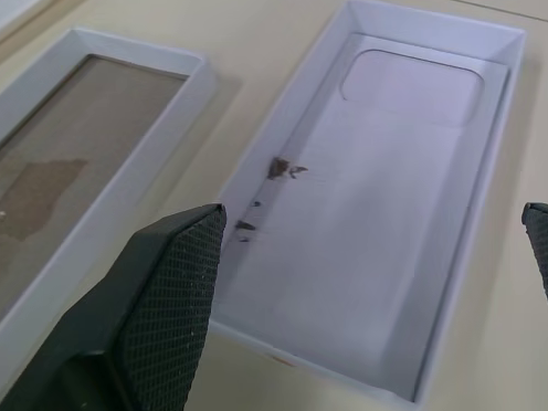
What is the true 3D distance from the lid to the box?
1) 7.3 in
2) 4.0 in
1) 7.3 in
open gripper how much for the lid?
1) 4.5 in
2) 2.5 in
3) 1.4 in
1) 4.5 in
